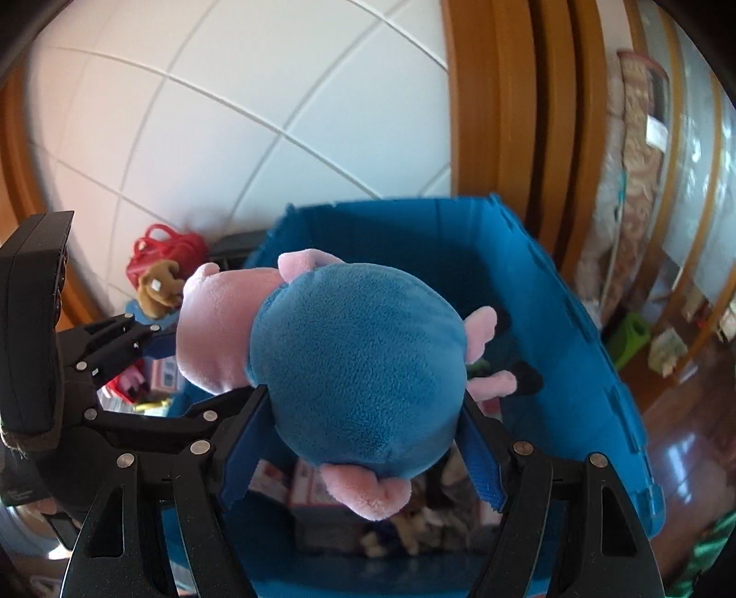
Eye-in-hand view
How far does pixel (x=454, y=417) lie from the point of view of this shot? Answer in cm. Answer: 9.8
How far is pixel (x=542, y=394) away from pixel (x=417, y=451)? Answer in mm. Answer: 285
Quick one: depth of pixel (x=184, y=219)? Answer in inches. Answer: 28.4
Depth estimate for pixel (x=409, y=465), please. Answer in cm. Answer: 9.1
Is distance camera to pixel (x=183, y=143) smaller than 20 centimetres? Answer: No.
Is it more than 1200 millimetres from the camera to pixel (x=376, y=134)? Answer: No.
